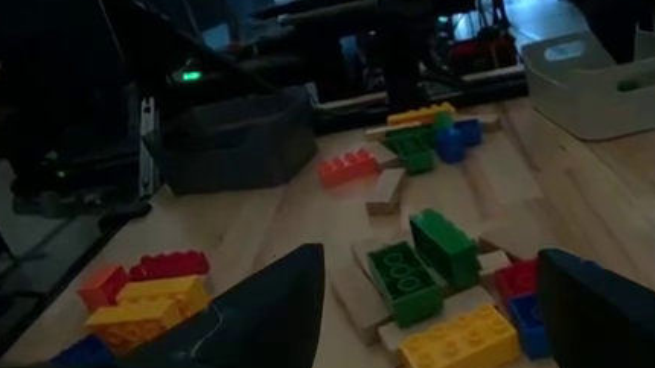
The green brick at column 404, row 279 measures 1.3 inches across.
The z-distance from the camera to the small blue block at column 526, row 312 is 11.6 inches.
